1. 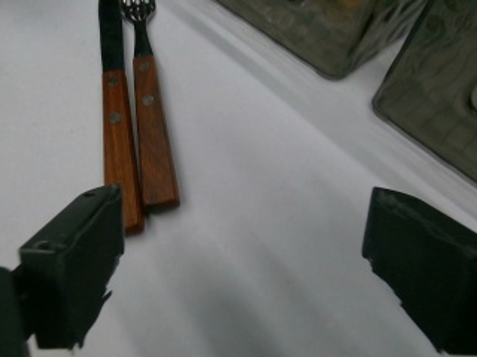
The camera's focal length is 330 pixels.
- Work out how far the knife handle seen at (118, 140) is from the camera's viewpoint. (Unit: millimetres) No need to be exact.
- Approximately 153 millimetres
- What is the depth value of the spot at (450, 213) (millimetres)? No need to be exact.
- Approximately 152 millimetres
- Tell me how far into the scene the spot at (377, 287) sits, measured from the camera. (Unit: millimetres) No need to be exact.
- Approximately 134 millimetres
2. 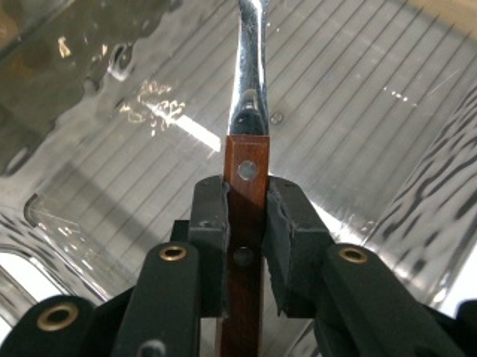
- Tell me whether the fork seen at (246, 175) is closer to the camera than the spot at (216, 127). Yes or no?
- Yes
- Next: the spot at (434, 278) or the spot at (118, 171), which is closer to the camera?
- The spot at (434, 278)
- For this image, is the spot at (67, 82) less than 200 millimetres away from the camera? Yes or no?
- Yes
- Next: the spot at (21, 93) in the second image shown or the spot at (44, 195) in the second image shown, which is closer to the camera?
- The spot at (21, 93) in the second image shown
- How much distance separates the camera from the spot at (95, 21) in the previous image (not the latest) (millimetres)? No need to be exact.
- Approximately 212 millimetres
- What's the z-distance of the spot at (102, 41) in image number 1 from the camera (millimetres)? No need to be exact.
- Approximately 193 millimetres
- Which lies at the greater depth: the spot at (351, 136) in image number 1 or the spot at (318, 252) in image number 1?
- The spot at (351, 136) in image number 1
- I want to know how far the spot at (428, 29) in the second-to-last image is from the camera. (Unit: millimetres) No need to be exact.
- Approximately 135 millimetres
